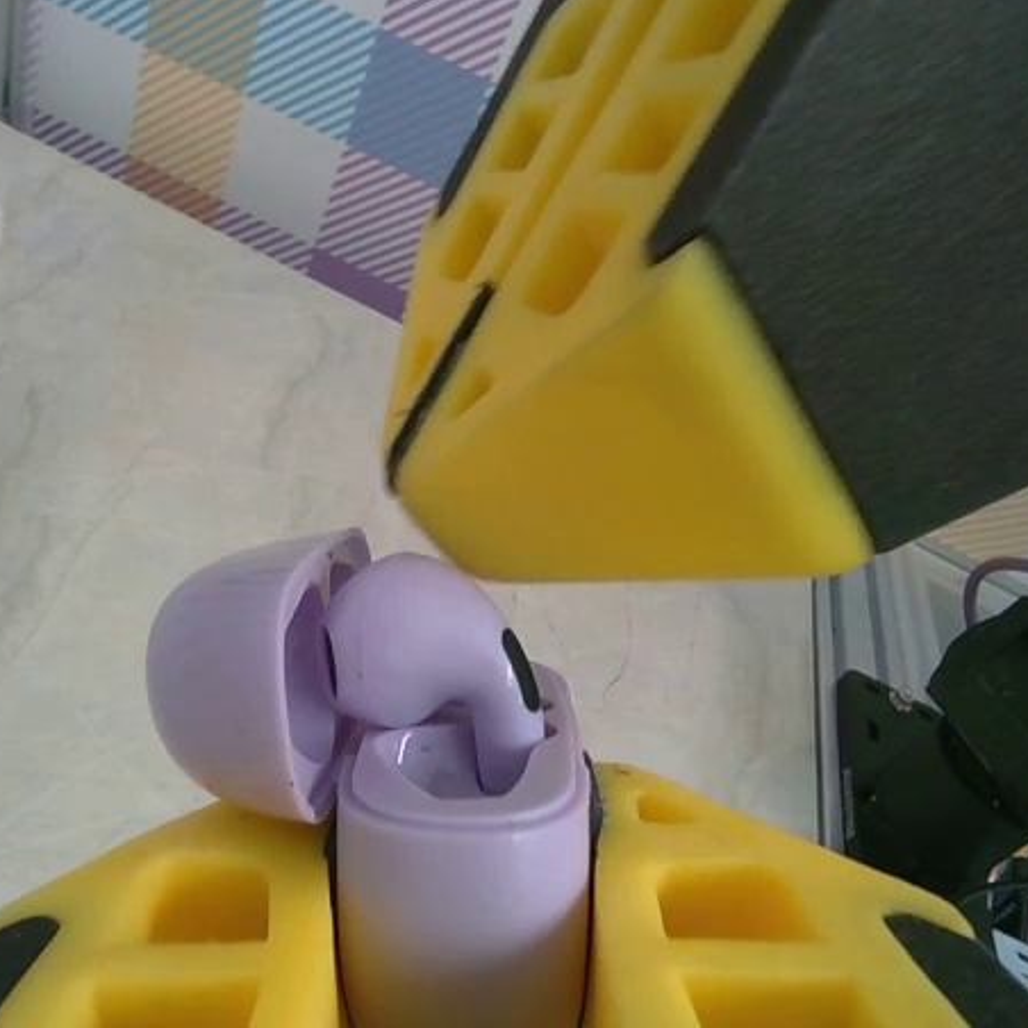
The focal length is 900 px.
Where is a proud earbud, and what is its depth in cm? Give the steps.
Pixel: (421, 642)
Opposite edges: (331, 603), (541, 720)
Apparent size = sqrt((541 - 331)**2 + (720 - 603)**2) = 240 px
Actual size ~ 2.0 cm
Depth = focal length * actual size / apparent size = 900 * 2.0 / 240 = 7.5 cm
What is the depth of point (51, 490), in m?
0.422
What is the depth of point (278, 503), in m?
0.471
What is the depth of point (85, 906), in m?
0.062
